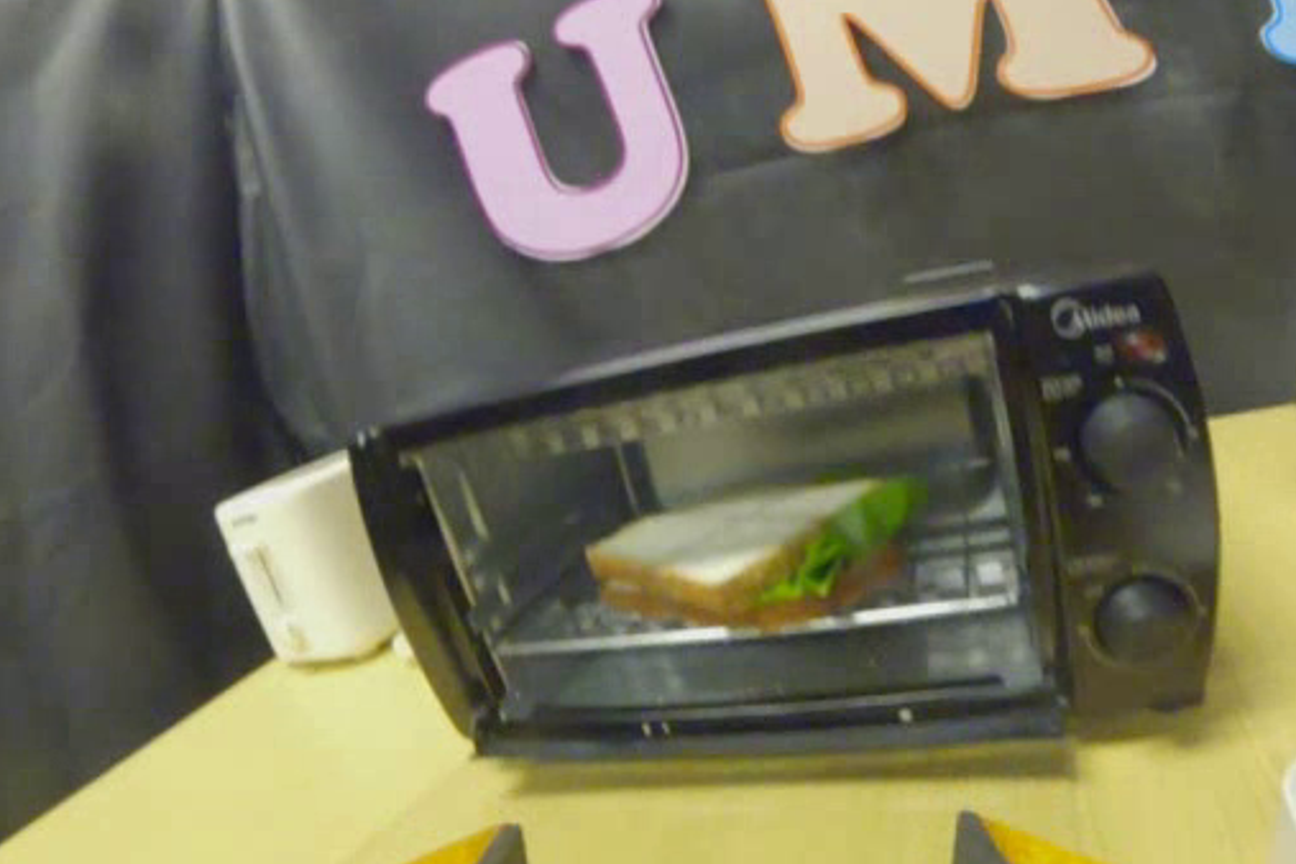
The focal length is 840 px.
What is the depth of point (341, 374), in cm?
93.1
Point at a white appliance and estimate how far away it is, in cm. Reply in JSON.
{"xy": [310, 563], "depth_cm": 58.7}
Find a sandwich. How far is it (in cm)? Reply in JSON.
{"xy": [747, 548], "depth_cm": 33.4}
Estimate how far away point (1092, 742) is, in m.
0.307
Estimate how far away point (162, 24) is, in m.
0.728
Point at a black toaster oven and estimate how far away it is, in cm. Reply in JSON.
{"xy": [1108, 522], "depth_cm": 26.5}
